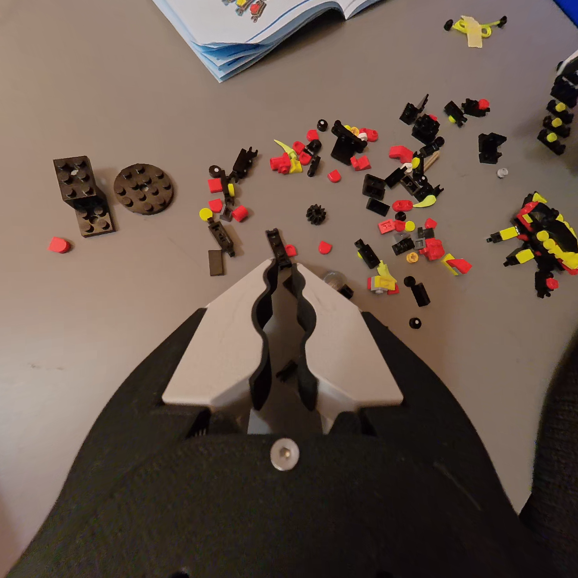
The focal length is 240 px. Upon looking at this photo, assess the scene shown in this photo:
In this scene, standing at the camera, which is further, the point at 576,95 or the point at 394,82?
the point at 576,95

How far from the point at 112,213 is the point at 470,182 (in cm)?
26.9

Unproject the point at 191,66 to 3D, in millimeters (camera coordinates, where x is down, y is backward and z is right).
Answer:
(-154, -169, -68)

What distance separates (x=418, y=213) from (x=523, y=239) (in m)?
0.10

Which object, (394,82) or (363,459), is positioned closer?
(363,459)

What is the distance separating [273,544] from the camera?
39 mm

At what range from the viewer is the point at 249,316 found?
93mm

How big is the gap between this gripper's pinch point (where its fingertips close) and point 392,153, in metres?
0.13

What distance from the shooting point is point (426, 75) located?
0.21m

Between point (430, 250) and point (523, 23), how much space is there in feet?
0.96

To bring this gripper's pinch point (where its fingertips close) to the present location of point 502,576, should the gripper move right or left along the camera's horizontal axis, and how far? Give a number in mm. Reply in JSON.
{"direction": "right", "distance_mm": 32}

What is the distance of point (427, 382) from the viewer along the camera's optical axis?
6.9 centimetres

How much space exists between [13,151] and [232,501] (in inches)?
8.24

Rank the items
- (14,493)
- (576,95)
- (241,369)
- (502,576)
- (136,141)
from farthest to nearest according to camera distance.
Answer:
(576,95)
(136,141)
(14,493)
(241,369)
(502,576)

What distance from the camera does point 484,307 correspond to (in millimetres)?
188

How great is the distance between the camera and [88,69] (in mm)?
154

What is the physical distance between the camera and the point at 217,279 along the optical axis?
0.15 meters

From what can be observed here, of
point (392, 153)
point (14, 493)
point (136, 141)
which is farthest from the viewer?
point (392, 153)

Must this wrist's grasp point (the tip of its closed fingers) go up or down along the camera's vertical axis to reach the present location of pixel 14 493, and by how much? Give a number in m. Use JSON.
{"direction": "down", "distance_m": 0.112}

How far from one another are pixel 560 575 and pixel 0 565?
0.31 metres

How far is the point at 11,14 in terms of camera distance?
14.9cm

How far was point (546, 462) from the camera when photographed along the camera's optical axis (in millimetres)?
169

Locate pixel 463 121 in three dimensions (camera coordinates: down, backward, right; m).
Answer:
(-0.142, -0.206, 0.148)

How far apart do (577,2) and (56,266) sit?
0.54 meters

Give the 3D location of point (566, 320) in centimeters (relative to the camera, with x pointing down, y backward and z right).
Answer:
(2.6, -20.2, 23.1)

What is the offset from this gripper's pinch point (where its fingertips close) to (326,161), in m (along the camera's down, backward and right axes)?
(-0.080, -0.027, 0.028)

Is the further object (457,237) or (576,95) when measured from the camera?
(576,95)
